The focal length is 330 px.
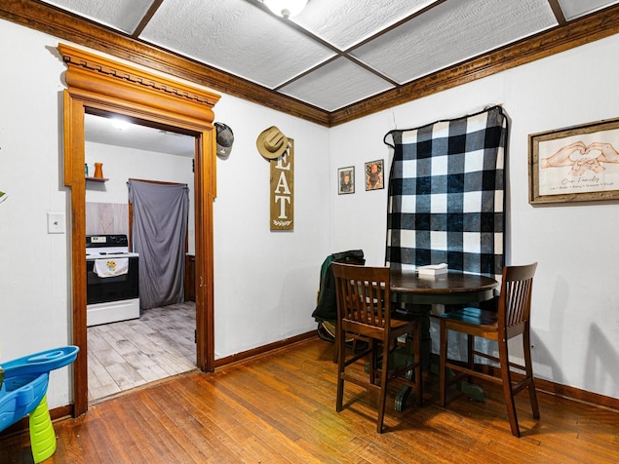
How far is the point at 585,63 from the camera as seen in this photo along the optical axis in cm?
221

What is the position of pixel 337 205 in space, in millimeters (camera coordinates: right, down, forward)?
(330, -312, 3837)

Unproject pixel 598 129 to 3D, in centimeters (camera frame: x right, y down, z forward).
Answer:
(190, -68, 216)

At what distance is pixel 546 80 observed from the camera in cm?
237

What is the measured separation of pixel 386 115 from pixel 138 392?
326cm

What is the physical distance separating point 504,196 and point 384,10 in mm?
1604

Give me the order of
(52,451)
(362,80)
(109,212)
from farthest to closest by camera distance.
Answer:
(109,212) > (362,80) > (52,451)

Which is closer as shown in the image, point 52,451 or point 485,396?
point 52,451

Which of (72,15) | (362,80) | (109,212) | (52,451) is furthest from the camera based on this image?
(109,212)

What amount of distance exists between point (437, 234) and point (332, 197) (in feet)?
4.54

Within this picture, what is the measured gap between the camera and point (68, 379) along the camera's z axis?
212cm

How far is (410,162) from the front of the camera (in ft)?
10.2

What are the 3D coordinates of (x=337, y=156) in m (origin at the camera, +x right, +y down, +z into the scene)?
(0.33, -0.88, 3.83)

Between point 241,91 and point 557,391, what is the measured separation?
3460mm

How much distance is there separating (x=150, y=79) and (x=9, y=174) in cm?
110

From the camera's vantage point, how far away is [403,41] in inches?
92.5

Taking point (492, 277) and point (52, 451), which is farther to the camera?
point (492, 277)

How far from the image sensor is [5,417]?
1.54 meters

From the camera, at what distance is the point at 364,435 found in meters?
1.91

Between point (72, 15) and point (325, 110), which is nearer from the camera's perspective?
point (72, 15)

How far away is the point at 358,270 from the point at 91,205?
458 centimetres

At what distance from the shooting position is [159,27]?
2187 mm

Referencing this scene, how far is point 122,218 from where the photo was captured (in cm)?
511
